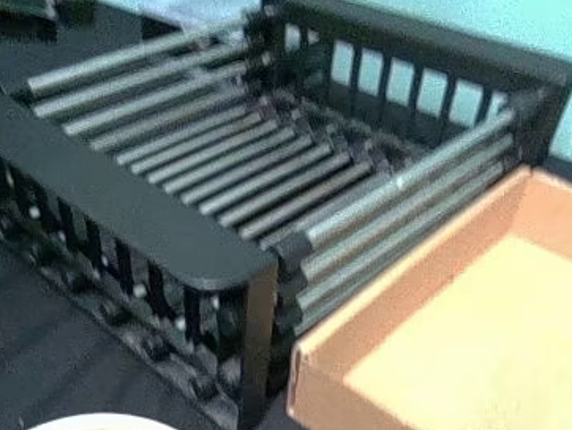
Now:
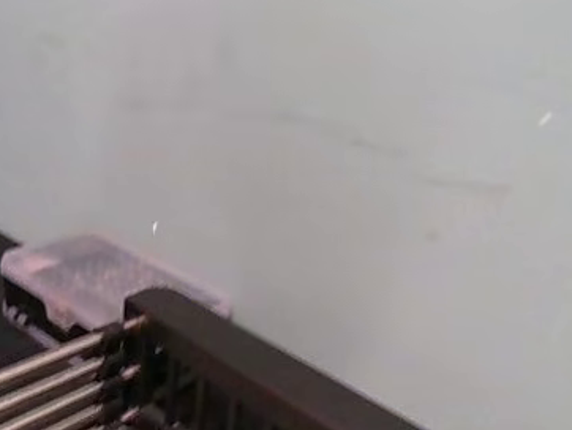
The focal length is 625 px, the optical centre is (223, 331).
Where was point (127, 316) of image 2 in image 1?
[265, 5]
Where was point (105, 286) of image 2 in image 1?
[229, 13]
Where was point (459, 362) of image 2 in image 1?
[537, 23]
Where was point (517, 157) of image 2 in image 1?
out of view
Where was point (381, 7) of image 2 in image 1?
out of view
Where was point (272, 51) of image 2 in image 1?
out of view
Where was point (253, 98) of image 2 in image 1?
out of view
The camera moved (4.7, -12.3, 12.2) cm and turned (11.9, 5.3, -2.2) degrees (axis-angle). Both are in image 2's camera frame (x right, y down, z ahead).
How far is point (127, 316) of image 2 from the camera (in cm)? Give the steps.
In image 1: (265, 5)
Lens distortion: small
With the camera's turn undone = (265, 5) rotated by (-11.9, -5.3, 2.2) degrees = (215, 157)
Disparity in y = 157 - 316 = -159 px
Pixels from centre = 157 - 331 = -174 px
Depth = (focal length * move down - pixels from centre * move ahead) / disparity = (625 * (-12.3) - (-174) * 12.2) / (-159) = (-7687.5 - (-2122.8)) / (-159) = -5564.7 / (-159) = 35.0 cm
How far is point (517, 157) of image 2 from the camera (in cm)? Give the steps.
In image 1: out of view, so can't triangulate
Depth: about 28.0 cm
